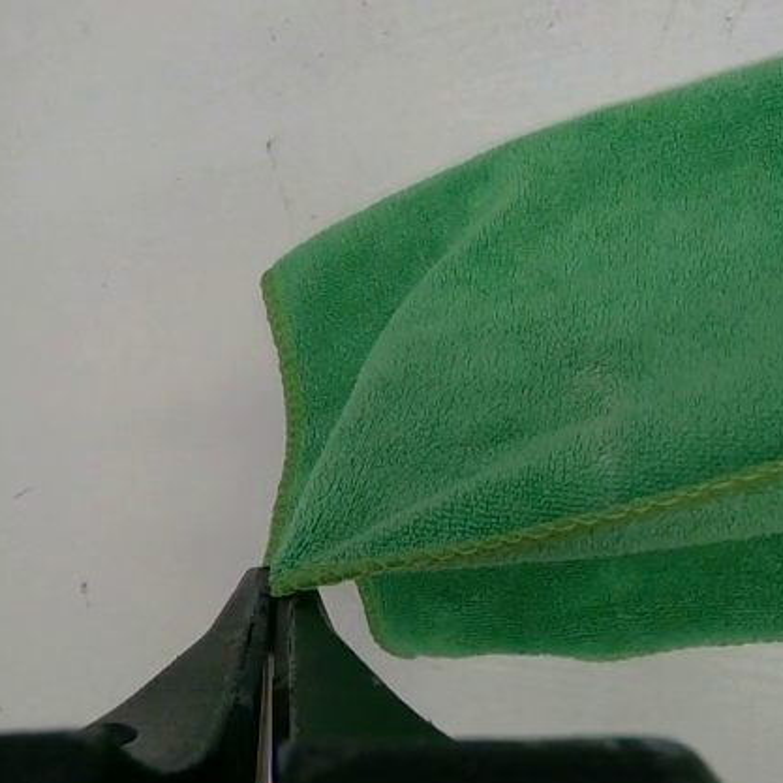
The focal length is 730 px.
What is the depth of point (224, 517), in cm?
26.1
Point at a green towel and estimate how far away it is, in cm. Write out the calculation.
Pixel: (598, 374)
Opposite edges: (587, 116), (594, 656)
Size in the image = √((594 - 587)² + (656 - 116)²) = 540 px
Physical size ≈ 14.8 cm
Distance = focal length · physical size / size in the image = 730 · 14.8 / 540 = 20.0 cm
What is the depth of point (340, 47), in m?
0.219
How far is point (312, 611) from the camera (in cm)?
11.5
